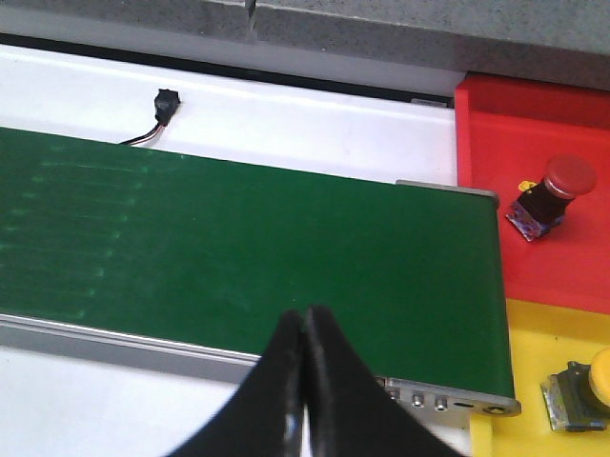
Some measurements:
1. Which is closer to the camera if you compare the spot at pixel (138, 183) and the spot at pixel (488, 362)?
the spot at pixel (488, 362)
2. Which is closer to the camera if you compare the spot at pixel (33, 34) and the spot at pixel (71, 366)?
the spot at pixel (71, 366)
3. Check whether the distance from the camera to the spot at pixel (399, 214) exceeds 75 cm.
nope
